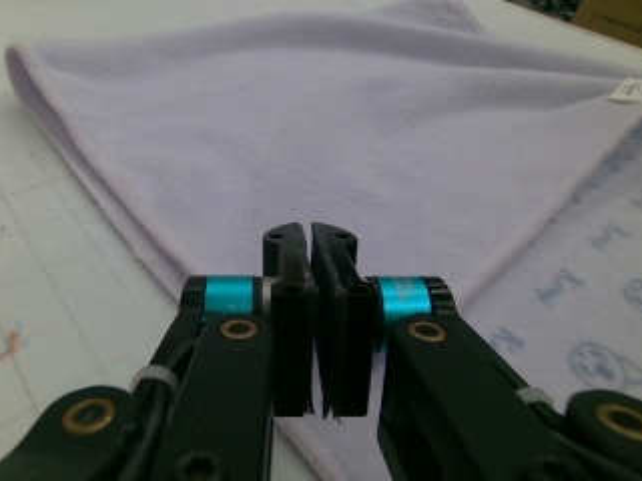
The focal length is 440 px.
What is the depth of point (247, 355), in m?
0.065
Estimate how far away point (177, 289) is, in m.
0.154
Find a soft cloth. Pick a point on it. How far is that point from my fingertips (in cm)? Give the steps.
Where the fingertips would meet: pixel (300, 269), depth ≈ 11.4 cm
Soft cloth: pixel (376, 123), depth ≈ 24.6 cm
Forward = object depth − fingertip depth = 24.6 − 11.4 = 13.2 cm
Right of the fingertips ≈ 5.4 cm
Down from the fingertips ≈ -7.4 cm
Total distance = √(forward² + right² + down²) = √(13.2² + 5.4² + (-7.4)²) = 16.1 cm
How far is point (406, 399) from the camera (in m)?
0.067
